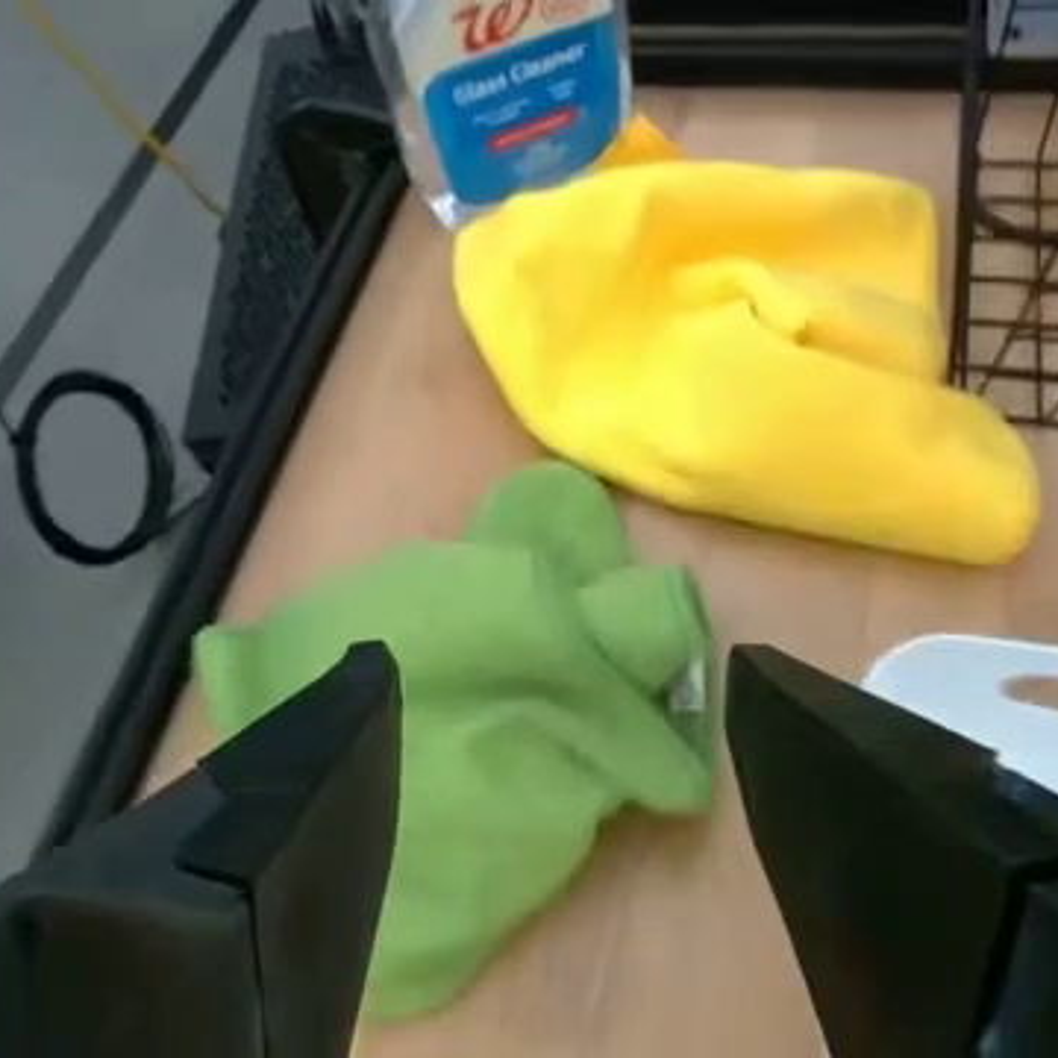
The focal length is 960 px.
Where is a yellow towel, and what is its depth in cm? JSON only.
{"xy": [695, 295], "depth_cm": 39.0}
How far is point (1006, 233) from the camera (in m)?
0.411
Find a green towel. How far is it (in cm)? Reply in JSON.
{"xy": [545, 636], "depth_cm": 26.6}
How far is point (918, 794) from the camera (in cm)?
7.0
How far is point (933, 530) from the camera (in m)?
0.339
